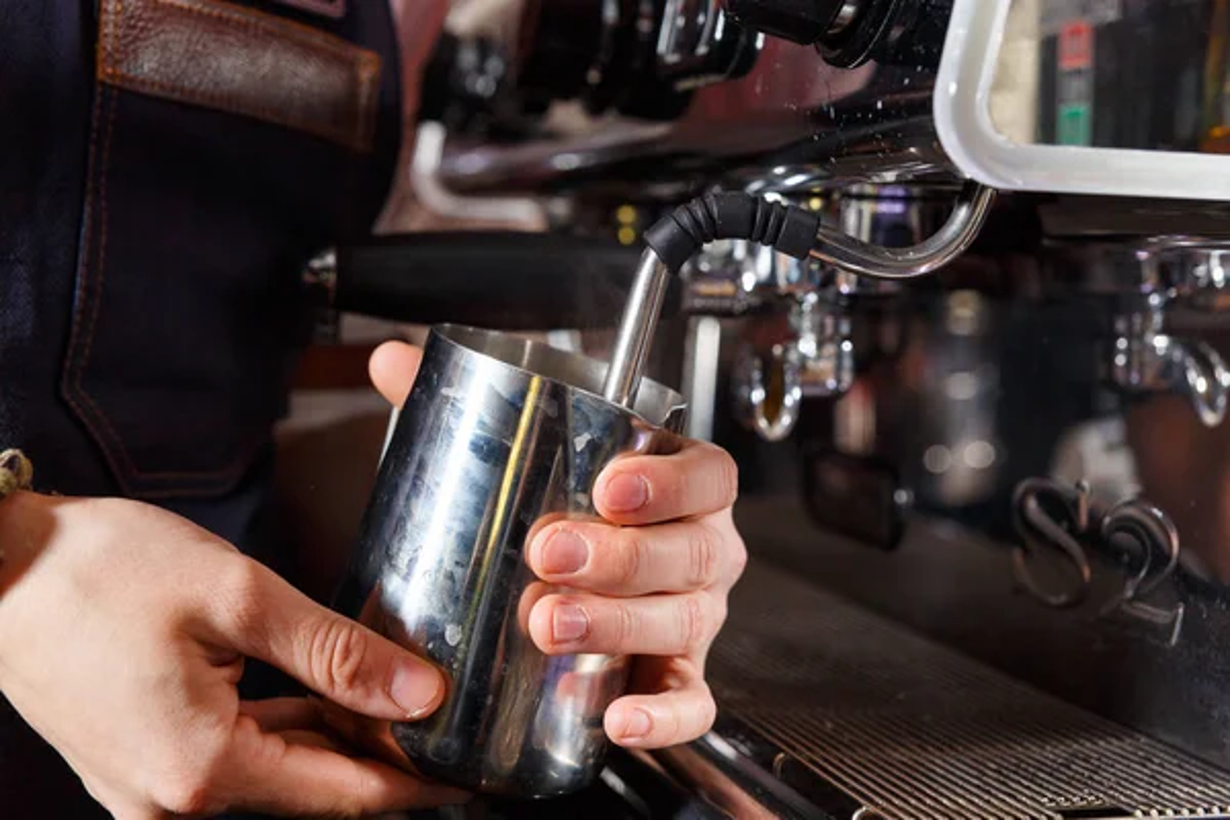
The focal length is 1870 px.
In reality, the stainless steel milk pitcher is 8 centimetres wide.
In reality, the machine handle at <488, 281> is 3 centimetres wide.
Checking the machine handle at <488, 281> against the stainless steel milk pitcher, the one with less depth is the stainless steel milk pitcher.
